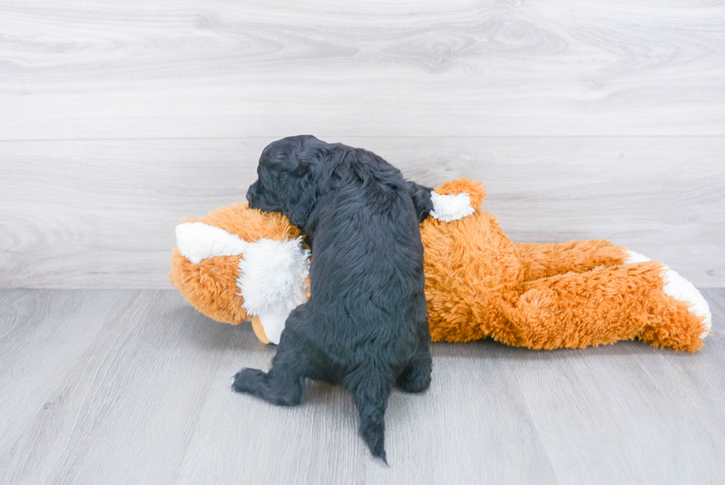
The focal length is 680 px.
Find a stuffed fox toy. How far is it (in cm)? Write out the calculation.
Pixel: (458, 279)
Edge pixels: (173, 253), (706, 301)
Apparent size = √((706 − 173)² + (301 − 253)²) = 535 px
Real size ≈ 50.0 cm
Distance = focal length × real size ÷ apparent size = 680 × 50.0 ÷ 535 = 63.6 cm
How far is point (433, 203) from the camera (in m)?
0.633
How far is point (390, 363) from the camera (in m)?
0.534
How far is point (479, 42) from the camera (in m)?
0.683
